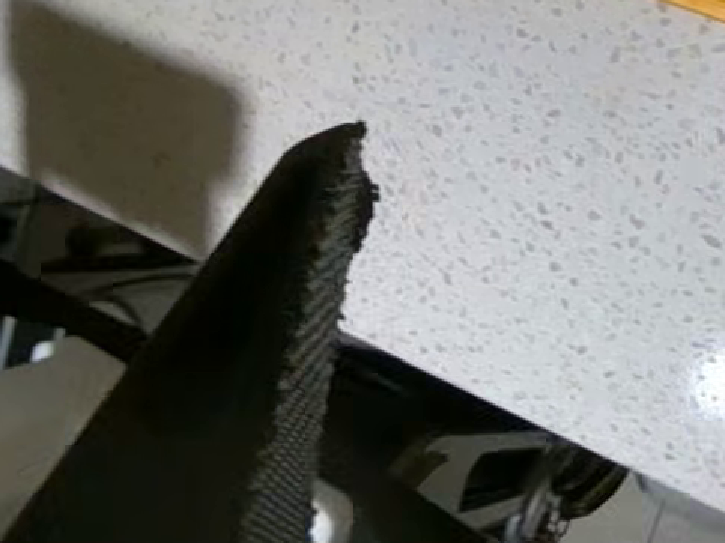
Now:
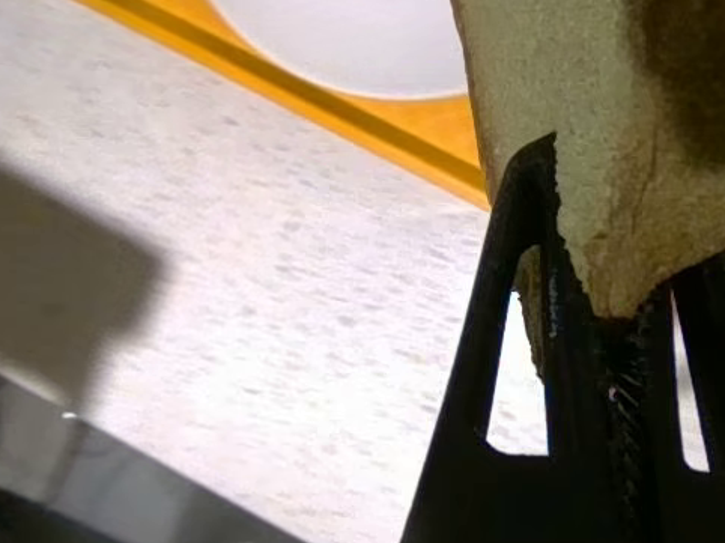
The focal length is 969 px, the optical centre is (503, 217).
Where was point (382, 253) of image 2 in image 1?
[458, 43]
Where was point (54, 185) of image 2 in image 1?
[124, 25]
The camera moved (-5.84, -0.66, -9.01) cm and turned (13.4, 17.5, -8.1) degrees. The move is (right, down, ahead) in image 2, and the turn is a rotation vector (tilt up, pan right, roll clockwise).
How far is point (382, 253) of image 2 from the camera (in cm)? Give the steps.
Match in image 1: (458, 43)
Lens distortion: small
Without the rotation = (458, 43) rotated by (-13.4, -17.5, 8.1) degrees = (161, 242)
Parallax in x = 161 - 382 = -221 px
Pixels from centre = 161 - 503 = -342 px
Depth = (focal length · move right - pixels from centre · move ahead) / parallax = (969 · (-5.84) - (-342) · (-9.01)) / (-221) = (-5658.96 - 3081.42) / (-221) = -8740.38 / (-221) = 39.5 cm
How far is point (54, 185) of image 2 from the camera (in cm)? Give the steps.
Match in image 1: (124, 25)
Lens distortion: small
Without the rotation = (124, 25) rotated by (-13.4, -17.5, 8.1) degrees = (-238, 159)
Parallax in x = -238 - 54 = -292 px
Pixels from centre = -238 - 503 = -741 px
Depth = (focal length · move right - pixels from centre · move ahead) / parallax = (969 · (-5.84) - (-741) · (-9.01)) / (-292) = (-5658.96 - 6676.41) / (-292) = -12335.37 / (-292) = 42.2 cm
